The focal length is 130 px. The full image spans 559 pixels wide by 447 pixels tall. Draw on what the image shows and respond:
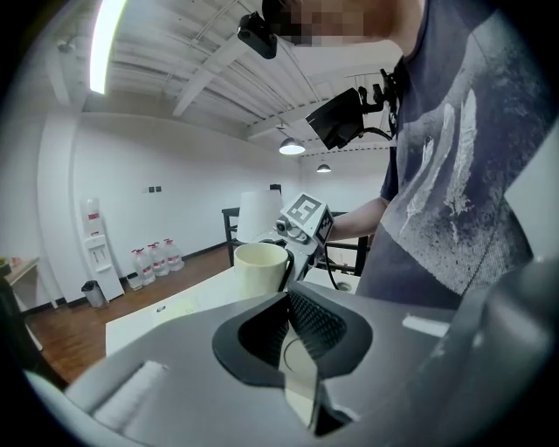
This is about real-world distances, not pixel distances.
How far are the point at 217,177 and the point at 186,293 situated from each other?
275.5cm

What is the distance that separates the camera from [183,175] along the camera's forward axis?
2.058 metres

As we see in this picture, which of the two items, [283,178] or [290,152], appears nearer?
[290,152]

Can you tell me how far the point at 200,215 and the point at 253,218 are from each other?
8.289ft

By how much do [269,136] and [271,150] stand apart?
0.481m

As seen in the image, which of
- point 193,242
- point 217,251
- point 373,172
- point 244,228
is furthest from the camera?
point 373,172

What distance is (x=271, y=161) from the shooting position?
402.0 cm

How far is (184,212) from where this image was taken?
2.144m

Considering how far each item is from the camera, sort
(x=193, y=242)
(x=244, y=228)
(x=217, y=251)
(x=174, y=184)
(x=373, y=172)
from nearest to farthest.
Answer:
(x=244, y=228), (x=174, y=184), (x=193, y=242), (x=217, y=251), (x=373, y=172)

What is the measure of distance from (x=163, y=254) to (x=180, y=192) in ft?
3.701

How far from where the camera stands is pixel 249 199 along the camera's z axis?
17.22 inches

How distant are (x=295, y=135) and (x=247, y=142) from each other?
1503 mm

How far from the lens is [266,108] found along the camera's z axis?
90.90 inches

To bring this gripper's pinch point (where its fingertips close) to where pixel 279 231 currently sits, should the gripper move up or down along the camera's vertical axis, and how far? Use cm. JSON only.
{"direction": "up", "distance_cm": 3.2}

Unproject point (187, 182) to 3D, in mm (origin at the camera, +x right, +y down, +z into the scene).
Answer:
(-1806, -723, 2133)

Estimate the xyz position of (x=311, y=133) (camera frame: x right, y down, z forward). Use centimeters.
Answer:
(83.7, -260.7, 345.2)

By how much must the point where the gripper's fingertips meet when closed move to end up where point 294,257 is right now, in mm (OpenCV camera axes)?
(12, 7, 106)

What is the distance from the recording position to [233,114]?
239.9 centimetres

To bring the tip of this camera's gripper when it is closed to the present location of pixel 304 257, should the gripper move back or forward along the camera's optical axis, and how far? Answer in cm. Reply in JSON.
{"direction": "forward", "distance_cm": 10.3}

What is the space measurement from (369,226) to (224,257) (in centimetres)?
263.2

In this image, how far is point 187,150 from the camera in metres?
2.029

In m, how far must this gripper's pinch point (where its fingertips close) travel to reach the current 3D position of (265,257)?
0.128

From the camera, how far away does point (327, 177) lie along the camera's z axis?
179.17 inches

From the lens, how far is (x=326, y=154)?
451.6cm

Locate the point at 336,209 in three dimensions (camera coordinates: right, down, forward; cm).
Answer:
(188.6, -42.2, 445.5)

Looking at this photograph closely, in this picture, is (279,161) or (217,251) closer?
(217,251)

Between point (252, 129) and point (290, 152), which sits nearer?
point (290, 152)
